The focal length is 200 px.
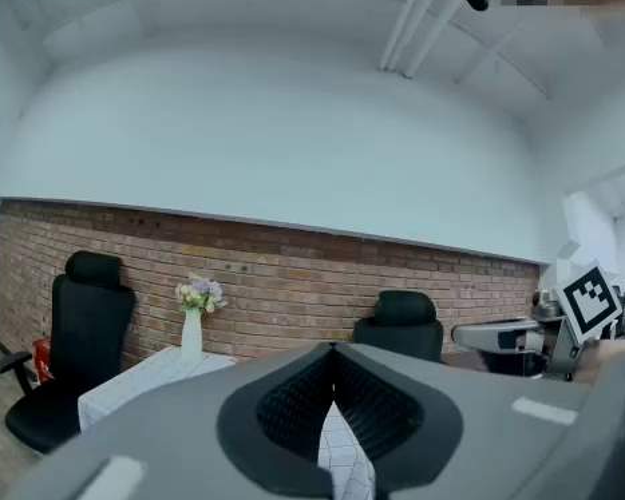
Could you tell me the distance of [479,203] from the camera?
1.092m

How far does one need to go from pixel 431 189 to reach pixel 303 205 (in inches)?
30.39

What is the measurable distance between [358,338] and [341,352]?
895mm

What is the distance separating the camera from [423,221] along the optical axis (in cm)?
100.7

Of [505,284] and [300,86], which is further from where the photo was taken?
[505,284]

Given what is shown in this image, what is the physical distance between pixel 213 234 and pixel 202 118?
2.178 ft

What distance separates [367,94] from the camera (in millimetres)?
1108

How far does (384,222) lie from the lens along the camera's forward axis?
0.975m

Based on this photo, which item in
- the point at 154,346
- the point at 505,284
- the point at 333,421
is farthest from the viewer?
the point at 505,284

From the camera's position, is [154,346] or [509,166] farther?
[509,166]

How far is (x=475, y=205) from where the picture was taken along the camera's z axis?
3.554 ft

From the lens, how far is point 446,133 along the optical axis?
115.5cm

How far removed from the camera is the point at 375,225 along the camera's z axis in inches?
37.98

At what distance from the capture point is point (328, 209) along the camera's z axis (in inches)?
37.33

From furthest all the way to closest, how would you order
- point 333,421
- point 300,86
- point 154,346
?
point 300,86 → point 154,346 → point 333,421

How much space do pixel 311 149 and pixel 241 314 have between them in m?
0.915

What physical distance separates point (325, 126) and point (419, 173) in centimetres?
61.5

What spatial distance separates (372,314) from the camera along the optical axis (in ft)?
3.396

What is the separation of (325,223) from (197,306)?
689 mm

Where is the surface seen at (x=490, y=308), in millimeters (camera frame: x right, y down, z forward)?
(1287, 442, 1133)

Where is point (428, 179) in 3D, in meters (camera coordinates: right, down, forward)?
(0.696, -0.425, 1.059)

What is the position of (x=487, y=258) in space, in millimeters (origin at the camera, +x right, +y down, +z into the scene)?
(1297, 75, 1190)

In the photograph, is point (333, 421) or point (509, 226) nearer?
point (333, 421)
